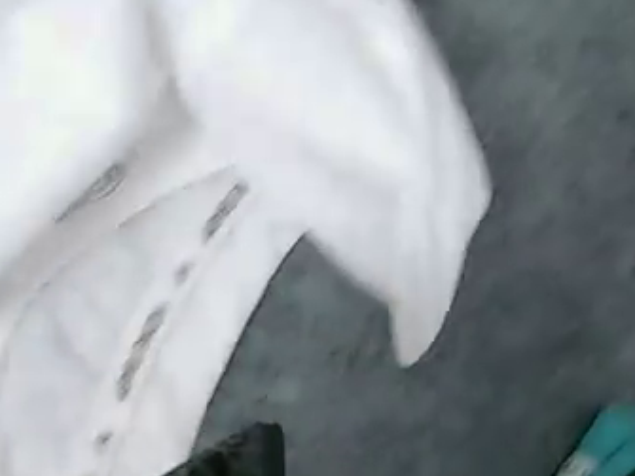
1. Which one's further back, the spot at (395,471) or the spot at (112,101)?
Looks like the spot at (395,471).
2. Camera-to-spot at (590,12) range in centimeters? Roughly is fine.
Close to 25 centimeters.
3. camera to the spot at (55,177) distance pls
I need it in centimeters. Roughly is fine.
Estimated at 20 centimeters.
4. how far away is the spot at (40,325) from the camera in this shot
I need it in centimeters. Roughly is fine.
21 centimeters, roughly.
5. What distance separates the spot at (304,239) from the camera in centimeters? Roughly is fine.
Maybe 23 centimeters.
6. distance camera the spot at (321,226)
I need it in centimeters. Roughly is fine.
Roughly 23 centimeters from the viewpoint.
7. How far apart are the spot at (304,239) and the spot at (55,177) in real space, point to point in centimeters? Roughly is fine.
Looks like 7 centimeters.
